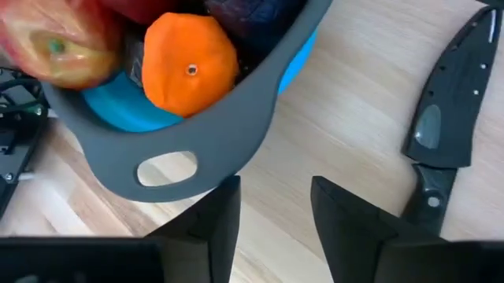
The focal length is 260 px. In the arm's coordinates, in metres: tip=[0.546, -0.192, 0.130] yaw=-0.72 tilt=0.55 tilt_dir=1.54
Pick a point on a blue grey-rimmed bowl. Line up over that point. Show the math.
Blue grey-rimmed bowl: at (197, 141)
Going straight down, the gripper lands at: (308, 173)
Gap right in the image ≈ -0.029 m
Gap up in the image ≈ 0.019 m
Image right, in the arm's axes = (cos(yaw), sin(yaw)) = (cos(-0.72), sin(-0.72)) = (0.752, -0.659)
Image up, in the arm's axes = (-sin(yaw), cos(yaw)) = (0.659, 0.752)
Move = gap right × image right + gap up × image up = -0.029 × (0.752, -0.659) + 0.019 × (0.659, 0.752) = (-0.009, 0.033) m
Goal = tip + move = (0.546, -0.192) + (-0.009, 0.033) = (0.537, -0.159) m
Length of the move = √((-0.009)² + 0.033²) = 0.034 m
Already lined up (within 0.02 m)? 0.034 ≥ 0.02, so no
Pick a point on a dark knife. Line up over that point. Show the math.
Dark knife: at (445, 125)
Going straight down, the gripper lands at: (308, 173)
Gap right in the image ≈ 0.084 m
Gap up in the image ≈ 0.032 m
Image right, in the arm's axes = (cos(yaw), sin(yaw)) = (cos(-0.72), sin(-0.72)) = (0.752, -0.659)
Image up, in the arm's axes = (-sin(yaw), cos(yaw)) = (0.659, 0.752)
Move = gap right × image right + gap up × image up = 0.084 × (0.752, -0.659) + 0.032 × (0.659, 0.752) = (0.084, -0.031) m
Goal = tip + move = (0.546, -0.192) + (0.084, -0.031) = (0.630, -0.223) m
Length of the move = √(0.084² + (-0.031)²) = 0.090 m
Already lined up (within 0.02 m)? 0.090 ≥ 0.02, so no
